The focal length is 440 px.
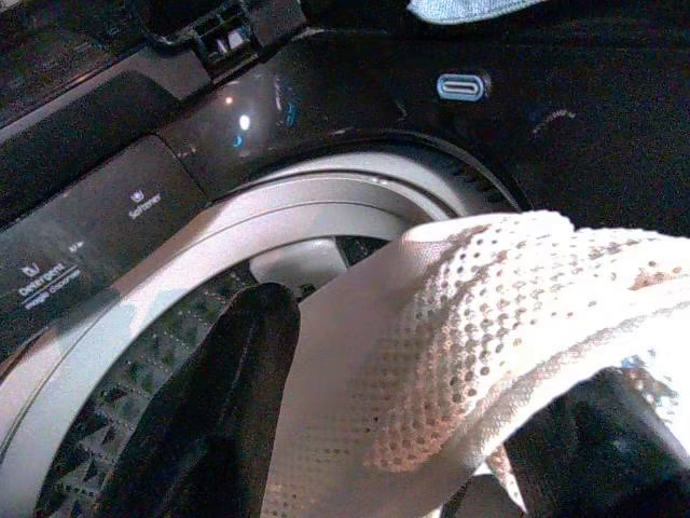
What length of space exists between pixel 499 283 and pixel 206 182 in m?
0.354

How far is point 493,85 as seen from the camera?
0.820ft

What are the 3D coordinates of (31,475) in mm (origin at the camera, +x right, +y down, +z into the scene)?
(-278, 190, 383)

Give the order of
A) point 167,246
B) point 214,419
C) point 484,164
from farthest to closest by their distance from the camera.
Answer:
point 167,246 → point 484,164 → point 214,419

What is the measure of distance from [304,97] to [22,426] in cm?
37.1

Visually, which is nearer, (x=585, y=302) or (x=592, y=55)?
(x=585, y=302)

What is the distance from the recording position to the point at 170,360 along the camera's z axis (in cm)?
50.8

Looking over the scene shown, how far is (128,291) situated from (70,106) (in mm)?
196

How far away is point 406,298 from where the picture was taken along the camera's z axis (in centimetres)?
9.9

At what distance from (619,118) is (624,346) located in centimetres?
17.9

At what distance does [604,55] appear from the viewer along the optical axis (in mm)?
196

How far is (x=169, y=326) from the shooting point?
512mm

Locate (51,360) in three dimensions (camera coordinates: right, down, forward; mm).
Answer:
(-261, 90, 382)

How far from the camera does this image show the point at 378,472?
0.269 feet

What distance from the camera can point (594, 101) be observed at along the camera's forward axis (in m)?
0.206

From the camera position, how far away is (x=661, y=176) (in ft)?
0.630

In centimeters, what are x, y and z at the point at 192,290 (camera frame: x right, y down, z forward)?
(-18.0, 3.7, 50.3)

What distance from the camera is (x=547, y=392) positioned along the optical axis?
6.3 cm

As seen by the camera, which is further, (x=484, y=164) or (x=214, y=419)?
(x=484, y=164)

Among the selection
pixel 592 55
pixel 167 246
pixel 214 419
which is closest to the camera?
pixel 214 419

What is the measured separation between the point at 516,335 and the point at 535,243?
0.021 meters

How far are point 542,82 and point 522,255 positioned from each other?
18.3 cm
